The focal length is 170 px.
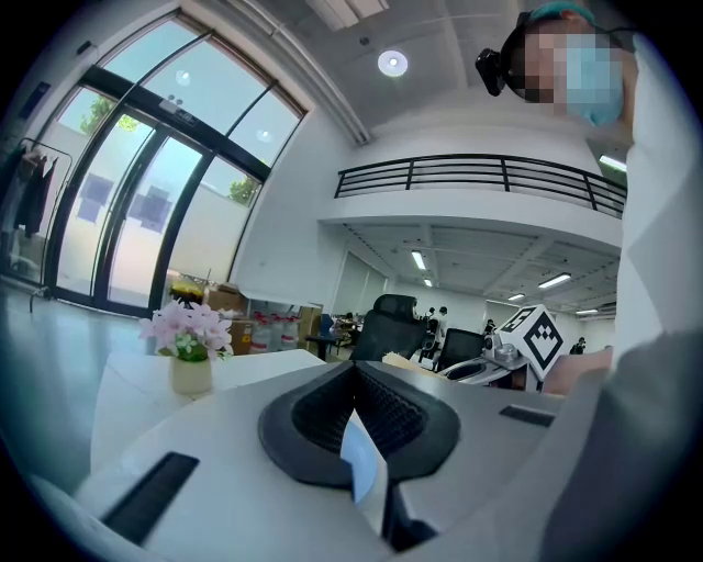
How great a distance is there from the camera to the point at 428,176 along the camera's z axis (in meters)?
2.363

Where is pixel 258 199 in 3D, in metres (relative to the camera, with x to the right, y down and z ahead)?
(-1.492, -1.298, 2.295)

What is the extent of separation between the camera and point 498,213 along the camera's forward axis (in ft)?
5.159

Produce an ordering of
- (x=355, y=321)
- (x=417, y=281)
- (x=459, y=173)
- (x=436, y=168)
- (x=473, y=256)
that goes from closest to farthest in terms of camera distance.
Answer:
(x=459, y=173)
(x=436, y=168)
(x=473, y=256)
(x=355, y=321)
(x=417, y=281)

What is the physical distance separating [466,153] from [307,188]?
9.633 ft

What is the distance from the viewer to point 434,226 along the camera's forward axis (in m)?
2.746

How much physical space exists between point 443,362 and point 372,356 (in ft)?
3.366

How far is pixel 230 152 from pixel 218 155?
7.36 inches

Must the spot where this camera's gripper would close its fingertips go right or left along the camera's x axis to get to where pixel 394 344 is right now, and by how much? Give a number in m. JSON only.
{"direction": "right", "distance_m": 0.264}

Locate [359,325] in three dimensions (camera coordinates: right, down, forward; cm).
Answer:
(21.7, 128.6, 458.4)

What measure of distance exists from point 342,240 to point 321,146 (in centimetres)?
213.5

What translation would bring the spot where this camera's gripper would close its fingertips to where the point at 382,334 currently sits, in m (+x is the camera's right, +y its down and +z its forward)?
(0.205, 0.322, 0.996)

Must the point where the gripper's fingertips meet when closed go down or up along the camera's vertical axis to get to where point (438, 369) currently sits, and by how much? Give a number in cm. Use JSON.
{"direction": "down", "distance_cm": 91.2}

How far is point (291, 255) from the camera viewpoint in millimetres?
2810

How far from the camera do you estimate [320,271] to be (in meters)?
3.455

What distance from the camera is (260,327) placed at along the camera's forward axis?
1754 mm

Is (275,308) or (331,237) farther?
(331,237)

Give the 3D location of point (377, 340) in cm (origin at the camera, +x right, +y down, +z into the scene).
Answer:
(17.5, 42.3, 110.4)

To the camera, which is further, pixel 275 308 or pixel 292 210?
pixel 292 210

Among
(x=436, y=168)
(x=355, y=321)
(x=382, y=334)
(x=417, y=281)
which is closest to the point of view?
(x=382, y=334)

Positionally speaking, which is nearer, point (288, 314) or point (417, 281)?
point (288, 314)

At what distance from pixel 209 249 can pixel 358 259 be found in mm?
3562

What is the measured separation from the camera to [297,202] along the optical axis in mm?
2712

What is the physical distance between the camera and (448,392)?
0.202 feet

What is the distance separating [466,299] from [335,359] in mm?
4432

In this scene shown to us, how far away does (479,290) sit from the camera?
4598mm

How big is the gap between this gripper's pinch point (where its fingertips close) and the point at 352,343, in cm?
449.2
